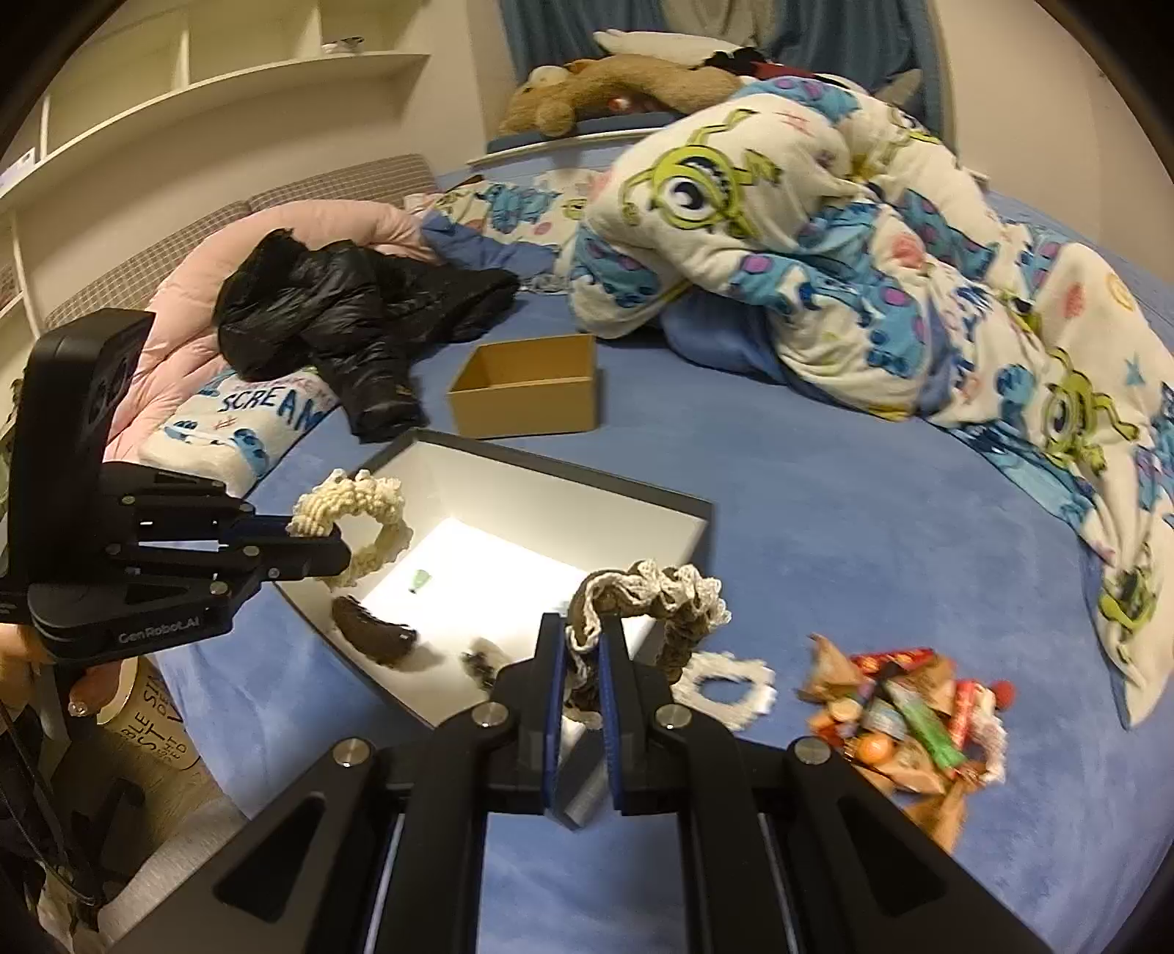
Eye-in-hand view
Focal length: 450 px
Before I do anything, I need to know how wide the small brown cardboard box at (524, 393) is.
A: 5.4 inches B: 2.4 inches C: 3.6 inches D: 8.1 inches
D
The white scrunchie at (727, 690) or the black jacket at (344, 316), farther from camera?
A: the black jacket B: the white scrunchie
A
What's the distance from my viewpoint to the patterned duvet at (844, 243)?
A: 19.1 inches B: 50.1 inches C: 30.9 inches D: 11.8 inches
A
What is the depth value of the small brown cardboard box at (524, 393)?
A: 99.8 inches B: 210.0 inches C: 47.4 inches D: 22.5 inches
D
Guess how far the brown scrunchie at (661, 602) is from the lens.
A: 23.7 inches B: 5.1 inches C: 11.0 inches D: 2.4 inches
B
